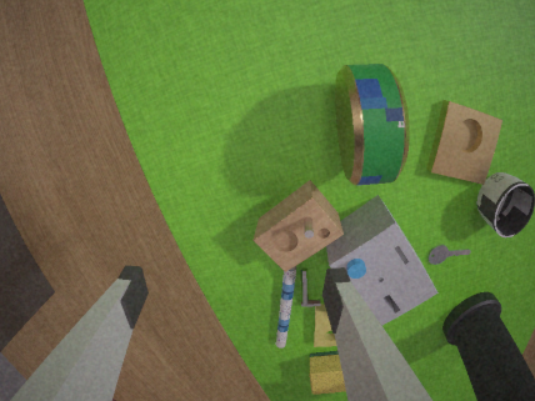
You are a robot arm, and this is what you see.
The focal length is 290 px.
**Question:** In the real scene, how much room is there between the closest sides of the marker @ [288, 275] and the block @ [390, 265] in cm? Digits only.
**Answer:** 4

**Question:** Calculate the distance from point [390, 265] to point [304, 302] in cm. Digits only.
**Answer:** 12

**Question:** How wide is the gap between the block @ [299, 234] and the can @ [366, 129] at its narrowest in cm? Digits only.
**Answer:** 3

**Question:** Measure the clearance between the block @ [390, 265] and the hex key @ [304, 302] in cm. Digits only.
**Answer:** 4

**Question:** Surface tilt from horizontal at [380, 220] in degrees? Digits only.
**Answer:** 90

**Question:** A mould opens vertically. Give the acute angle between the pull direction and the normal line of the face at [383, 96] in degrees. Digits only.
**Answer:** 32

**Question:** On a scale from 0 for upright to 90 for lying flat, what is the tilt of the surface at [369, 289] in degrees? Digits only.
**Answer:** 90

